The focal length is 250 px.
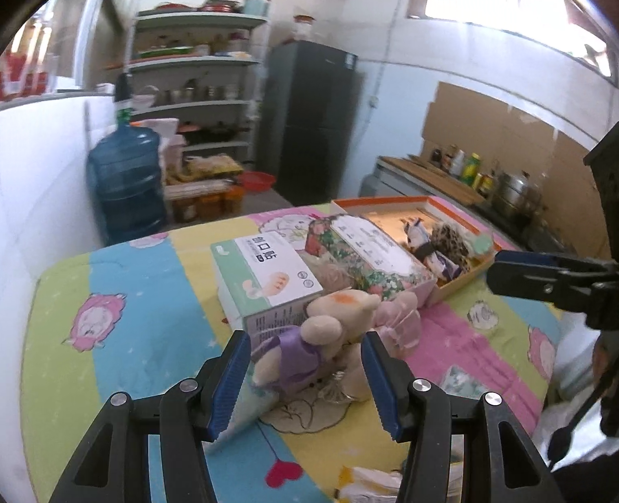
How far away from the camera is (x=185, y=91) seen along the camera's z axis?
1.418m

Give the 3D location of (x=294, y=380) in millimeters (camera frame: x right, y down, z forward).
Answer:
(-10, 85, 150)

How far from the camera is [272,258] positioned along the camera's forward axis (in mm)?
207

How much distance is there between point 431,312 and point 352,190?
2.209 m

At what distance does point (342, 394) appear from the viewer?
176 millimetres

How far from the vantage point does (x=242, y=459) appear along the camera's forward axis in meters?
0.127

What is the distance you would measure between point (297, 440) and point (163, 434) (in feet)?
0.452

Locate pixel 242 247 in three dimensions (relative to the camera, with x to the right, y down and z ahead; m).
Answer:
(-0.058, -0.004, 0.214)

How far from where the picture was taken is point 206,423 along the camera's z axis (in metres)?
0.057

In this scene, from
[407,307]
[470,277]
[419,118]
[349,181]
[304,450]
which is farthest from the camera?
[349,181]

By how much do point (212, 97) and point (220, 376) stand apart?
7.160 ft

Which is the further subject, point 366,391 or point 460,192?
point 460,192

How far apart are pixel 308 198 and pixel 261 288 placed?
2218 mm

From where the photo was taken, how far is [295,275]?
19.6 cm

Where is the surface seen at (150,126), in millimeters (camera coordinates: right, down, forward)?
(-733, -603, 899)

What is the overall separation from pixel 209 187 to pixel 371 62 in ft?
6.240

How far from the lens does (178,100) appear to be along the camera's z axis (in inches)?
56.12

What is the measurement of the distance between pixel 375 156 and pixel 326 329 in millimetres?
2156

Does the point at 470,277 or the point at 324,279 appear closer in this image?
the point at 324,279

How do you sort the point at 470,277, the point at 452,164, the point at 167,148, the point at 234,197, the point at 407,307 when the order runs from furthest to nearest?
the point at 452,164 → the point at 167,148 → the point at 234,197 → the point at 470,277 → the point at 407,307

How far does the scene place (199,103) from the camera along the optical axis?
4.833 feet

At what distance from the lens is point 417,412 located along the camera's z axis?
0.207ft
